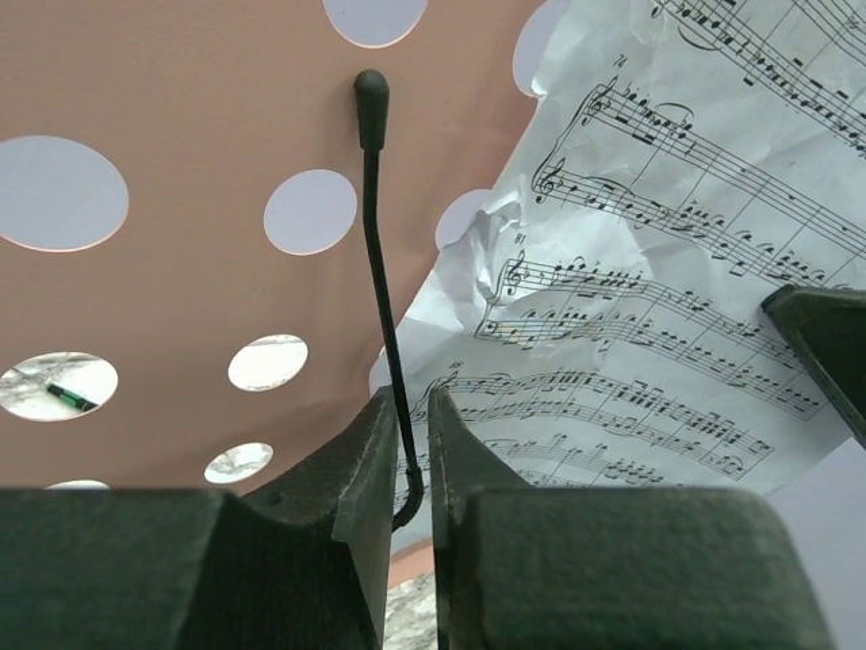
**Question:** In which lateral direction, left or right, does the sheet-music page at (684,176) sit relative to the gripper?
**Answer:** right

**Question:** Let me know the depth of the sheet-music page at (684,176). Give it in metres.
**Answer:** 0.150 m

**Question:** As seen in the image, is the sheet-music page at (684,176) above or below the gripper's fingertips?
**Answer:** above

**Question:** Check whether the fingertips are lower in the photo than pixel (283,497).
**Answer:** no

